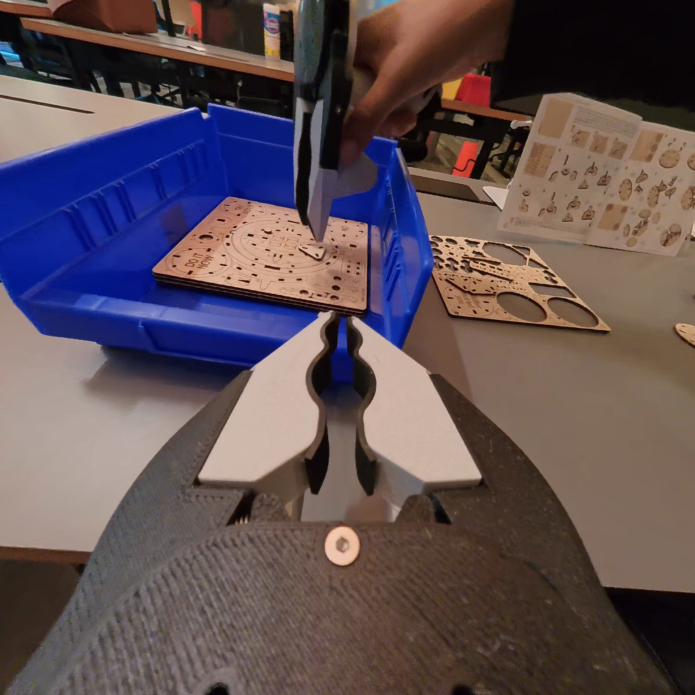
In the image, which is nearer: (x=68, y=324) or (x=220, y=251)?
(x=68, y=324)

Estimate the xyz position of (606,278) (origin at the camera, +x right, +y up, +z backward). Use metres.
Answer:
(0.361, 0.096, -0.406)

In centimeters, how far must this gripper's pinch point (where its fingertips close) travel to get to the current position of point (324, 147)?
14.5

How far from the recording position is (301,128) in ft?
0.81

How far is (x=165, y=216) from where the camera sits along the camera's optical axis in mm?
257

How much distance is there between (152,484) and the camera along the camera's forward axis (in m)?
0.06

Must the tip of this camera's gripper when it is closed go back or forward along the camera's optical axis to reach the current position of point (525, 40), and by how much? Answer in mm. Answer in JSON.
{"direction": "forward", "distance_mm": 31}

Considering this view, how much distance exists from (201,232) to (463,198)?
49.3cm

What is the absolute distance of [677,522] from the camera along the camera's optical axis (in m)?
0.18

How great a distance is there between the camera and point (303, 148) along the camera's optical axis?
258 mm

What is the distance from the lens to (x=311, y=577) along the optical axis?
46 millimetres

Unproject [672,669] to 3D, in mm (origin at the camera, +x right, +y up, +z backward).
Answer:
(158, -157, -142)

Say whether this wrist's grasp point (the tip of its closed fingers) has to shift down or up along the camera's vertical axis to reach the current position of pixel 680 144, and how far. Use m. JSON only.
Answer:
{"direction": "up", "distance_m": 0.288}

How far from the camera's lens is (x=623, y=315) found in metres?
0.34

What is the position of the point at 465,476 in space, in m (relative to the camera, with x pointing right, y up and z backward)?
(0.027, -0.029, -0.066)

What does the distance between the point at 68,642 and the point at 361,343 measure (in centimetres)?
9.5

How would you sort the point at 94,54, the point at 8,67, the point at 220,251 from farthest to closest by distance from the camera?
1. the point at 8,67
2. the point at 94,54
3. the point at 220,251

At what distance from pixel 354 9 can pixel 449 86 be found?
1.70 m

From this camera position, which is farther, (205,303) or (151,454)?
(205,303)

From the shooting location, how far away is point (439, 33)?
7.39 inches

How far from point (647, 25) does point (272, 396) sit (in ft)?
0.93

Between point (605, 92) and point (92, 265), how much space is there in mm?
362

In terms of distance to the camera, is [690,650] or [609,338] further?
[609,338]

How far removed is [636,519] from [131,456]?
0.949 ft

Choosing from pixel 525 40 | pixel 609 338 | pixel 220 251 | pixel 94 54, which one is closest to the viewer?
pixel 525 40

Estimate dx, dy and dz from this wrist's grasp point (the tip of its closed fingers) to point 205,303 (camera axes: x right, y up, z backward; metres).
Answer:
(-0.117, 0.022, -0.088)

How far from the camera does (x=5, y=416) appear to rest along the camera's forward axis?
6.23 inches
